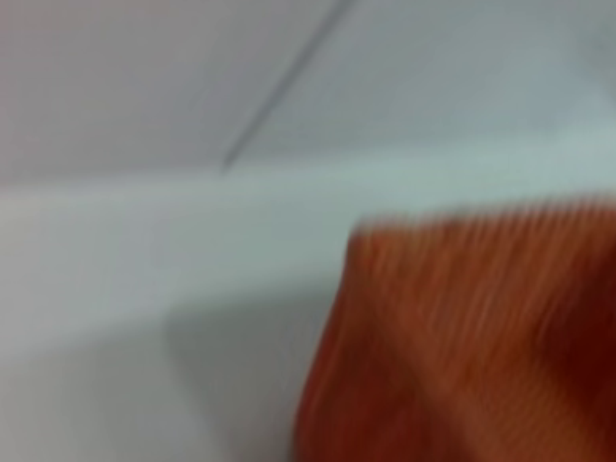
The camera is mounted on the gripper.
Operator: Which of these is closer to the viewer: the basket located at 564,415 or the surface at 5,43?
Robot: surface at 5,43
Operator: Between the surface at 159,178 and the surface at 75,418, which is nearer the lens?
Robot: surface at 75,418
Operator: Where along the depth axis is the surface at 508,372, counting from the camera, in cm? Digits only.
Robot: 49.4
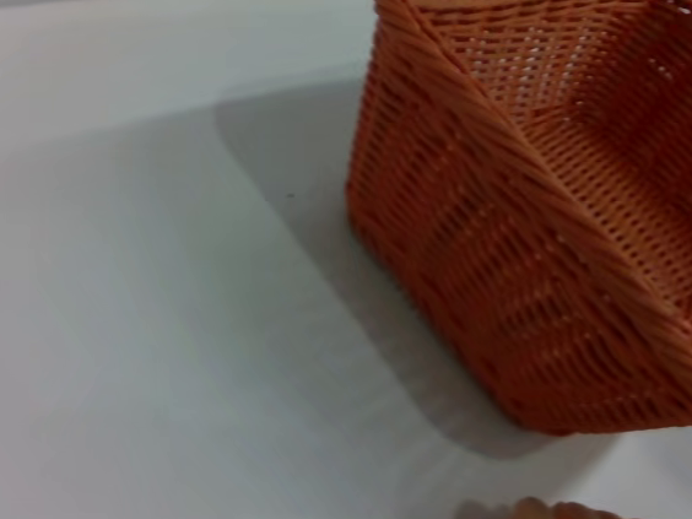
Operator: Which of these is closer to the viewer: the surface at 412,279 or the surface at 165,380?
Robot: surface at 165,380
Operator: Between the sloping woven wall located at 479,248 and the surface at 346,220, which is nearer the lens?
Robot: sloping woven wall located at 479,248
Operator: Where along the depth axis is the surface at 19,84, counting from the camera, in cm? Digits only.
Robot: 27.6
